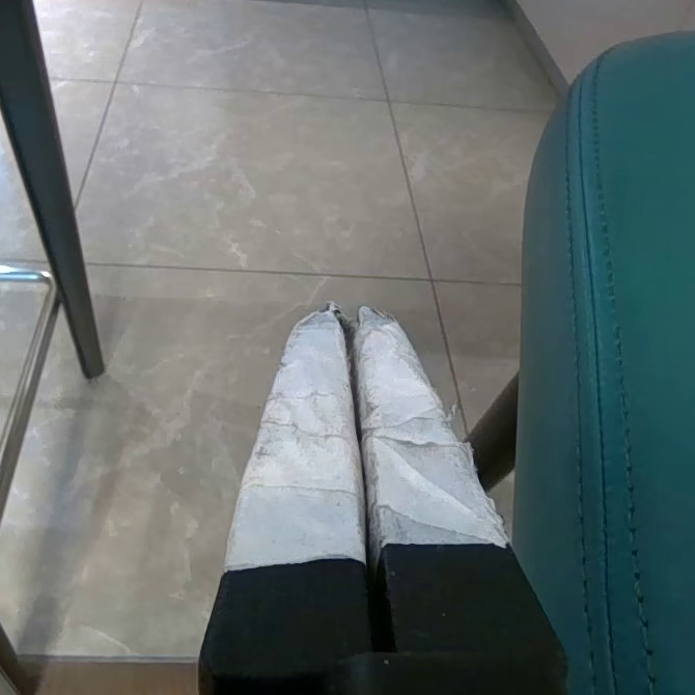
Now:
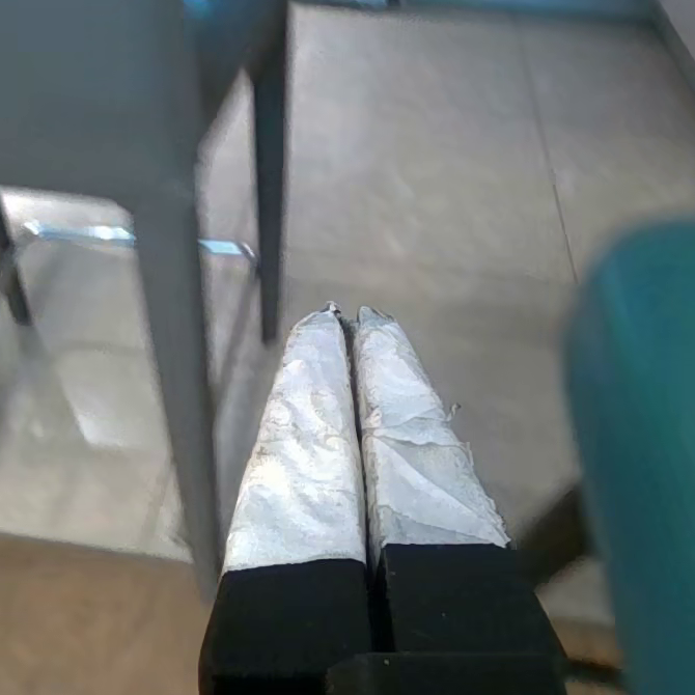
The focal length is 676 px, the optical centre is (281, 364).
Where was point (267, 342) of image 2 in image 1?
[89, 376]
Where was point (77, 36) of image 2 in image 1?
out of view
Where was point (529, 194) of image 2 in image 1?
[380, 183]
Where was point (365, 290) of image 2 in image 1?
[205, 305]
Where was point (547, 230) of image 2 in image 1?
[399, 221]
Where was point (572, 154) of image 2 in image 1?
[424, 136]
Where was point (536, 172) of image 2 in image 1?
[388, 159]
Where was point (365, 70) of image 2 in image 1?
[206, 58]
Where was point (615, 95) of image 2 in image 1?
[466, 73]
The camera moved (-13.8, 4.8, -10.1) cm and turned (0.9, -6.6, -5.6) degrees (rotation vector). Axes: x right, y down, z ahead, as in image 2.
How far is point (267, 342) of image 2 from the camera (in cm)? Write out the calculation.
In image 1: (89, 376)
Lens distortion: small
With the camera's turn undone = (89, 376) rotated by (-0.9, 6.6, 5.6) degrees = (170, 372)
Shift in x = 170 - 267 = -97 px
Pixels from centre = 170 - 281 = -111 px
Depth = (focal length * move right - pixels from centre * move ahead) / shift = (676 * (-13.8) - (-111) * (-10.1)) / (-97) = (-9328.8 - 1121.1) / (-97) = -10449.9 / (-97) = 107.7 cm
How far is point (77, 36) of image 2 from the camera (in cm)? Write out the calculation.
In image 1: out of view, so can't triangulate
Depth by eye ~ 33.0 cm
